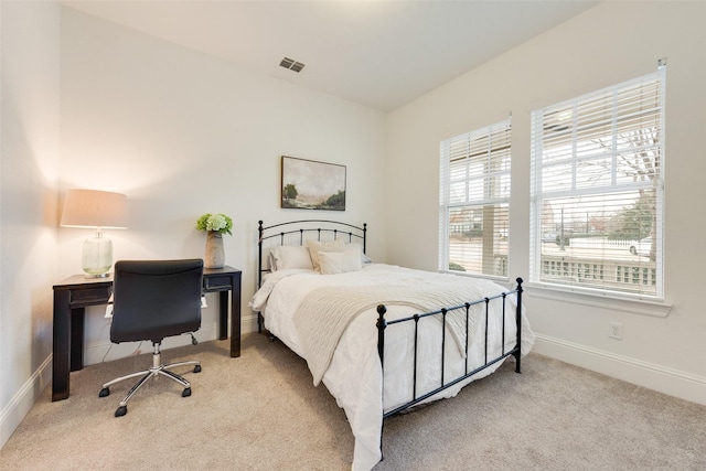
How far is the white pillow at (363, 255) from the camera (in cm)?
345.7
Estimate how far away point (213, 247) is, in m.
2.77
